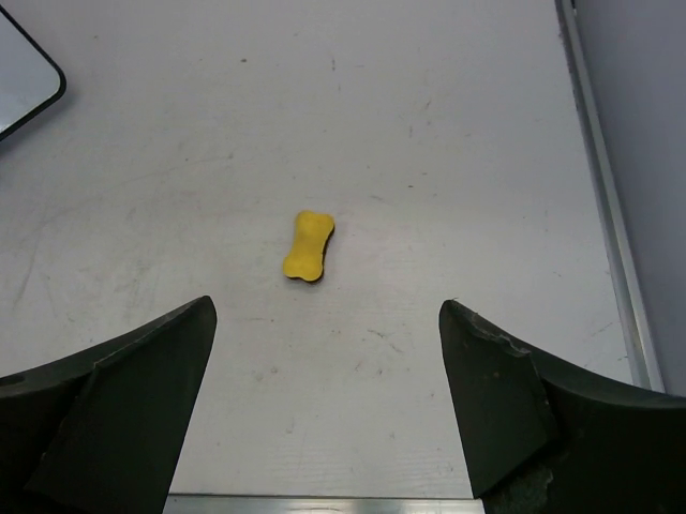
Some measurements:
Depth to the yellow eraser at pixel [309, 244], please.
approximately 41.8 cm
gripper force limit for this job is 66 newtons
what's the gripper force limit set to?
the gripper force limit is 66 newtons.
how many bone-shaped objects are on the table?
just one
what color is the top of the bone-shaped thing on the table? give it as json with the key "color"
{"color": "yellow"}
Say the depth of the spot at pixel [557, 178].
approximately 44.9 cm
From the spot at pixel [498, 78], how far is the yellow eraser at pixel [309, 244]?
approximately 30.7 cm
Measure the spot at pixel [435, 313] to the spot at pixel [226, 42], straight line.
approximately 42.8 cm
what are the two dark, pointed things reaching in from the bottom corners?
the gripper's fingers
